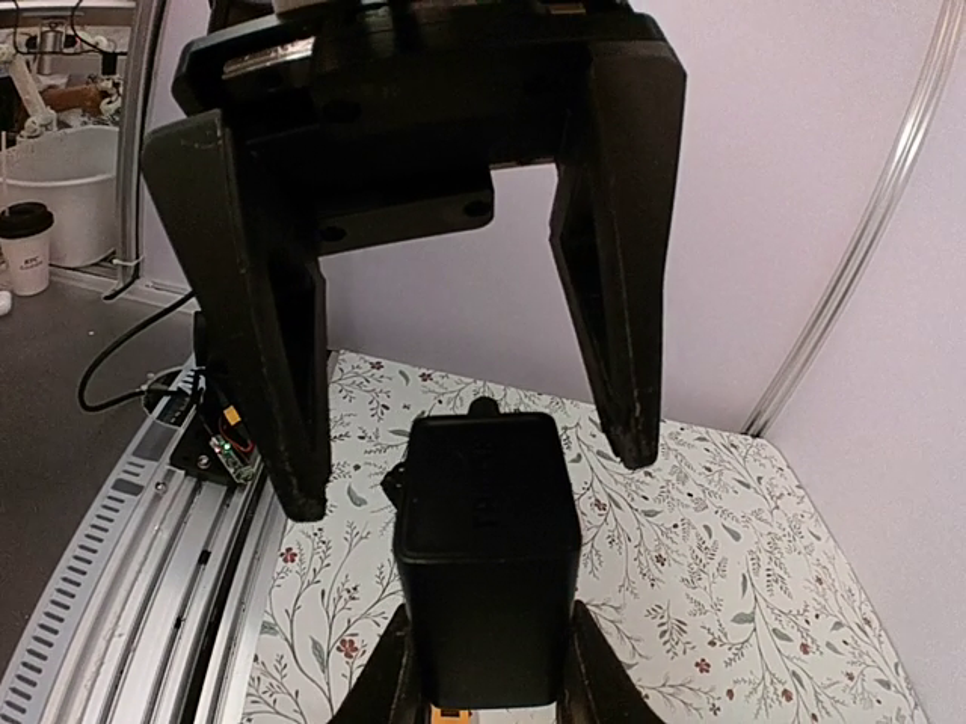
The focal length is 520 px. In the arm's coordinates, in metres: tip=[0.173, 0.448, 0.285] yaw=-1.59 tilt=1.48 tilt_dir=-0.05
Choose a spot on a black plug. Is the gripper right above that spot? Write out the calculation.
Black plug: pixel (483, 566)
Where the gripper would land: (490, 624)
Gap right in the picture: about -0.012 m
Gap up in the picture: about -0.013 m (measured parallel to the ground, though from here the point appears above the landing spot)
Picture right, in the arm's axes = (cos(yaw), sin(yaw)) = (cos(-1.59), sin(-1.59)) = (-0.019, -1.000)
Picture up, in the arm's axes = (-sin(yaw), cos(yaw)) = (1.000, -0.019)
Move = gap right * picture right + gap up * picture up = -0.012 * (-0.019, -1.000) + (-0.013) * (1.000, -0.019) = (-0.013, 0.012) m
Goal = tip + move = (0.173, 0.448) + (-0.013, 0.012) = (0.160, 0.460) m
Distance to move = sqrt((-0.013)^2 + 0.012^2) = 0.018 m
Lined up (within 0.02 m)? 0.018 < 0.02, so yes
